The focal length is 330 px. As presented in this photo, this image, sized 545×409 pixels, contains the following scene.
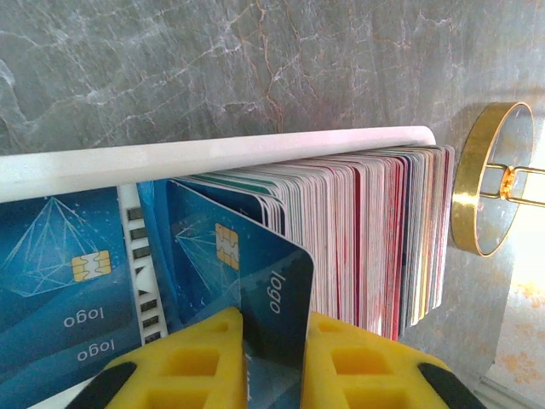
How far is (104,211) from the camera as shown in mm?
108

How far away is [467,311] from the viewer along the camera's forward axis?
1.339 ft

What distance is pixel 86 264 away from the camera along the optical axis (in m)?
0.108

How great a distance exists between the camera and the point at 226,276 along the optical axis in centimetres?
9.0

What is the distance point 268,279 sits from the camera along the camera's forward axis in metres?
0.077

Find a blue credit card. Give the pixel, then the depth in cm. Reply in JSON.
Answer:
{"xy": [265, 276], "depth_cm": 7.8}

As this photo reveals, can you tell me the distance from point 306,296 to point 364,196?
5.1 centimetres

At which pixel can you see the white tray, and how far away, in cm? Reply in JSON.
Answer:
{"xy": [214, 154], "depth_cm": 8.7}

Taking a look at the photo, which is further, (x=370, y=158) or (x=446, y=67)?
(x=446, y=67)

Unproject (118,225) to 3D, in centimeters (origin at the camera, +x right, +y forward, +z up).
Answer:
(-5.3, 11.2, -0.8)

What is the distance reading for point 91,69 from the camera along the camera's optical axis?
101 millimetres

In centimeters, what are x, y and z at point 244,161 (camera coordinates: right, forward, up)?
(-0.9, 9.4, 1.1)

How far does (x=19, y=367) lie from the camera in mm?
101

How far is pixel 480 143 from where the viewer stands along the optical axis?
11.24 inches

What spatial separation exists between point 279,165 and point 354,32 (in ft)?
0.357

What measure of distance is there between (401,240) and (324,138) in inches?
2.07

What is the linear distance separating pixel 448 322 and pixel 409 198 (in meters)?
0.308

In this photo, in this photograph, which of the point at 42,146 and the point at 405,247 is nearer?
the point at 42,146

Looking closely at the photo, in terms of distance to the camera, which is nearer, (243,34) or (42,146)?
(42,146)
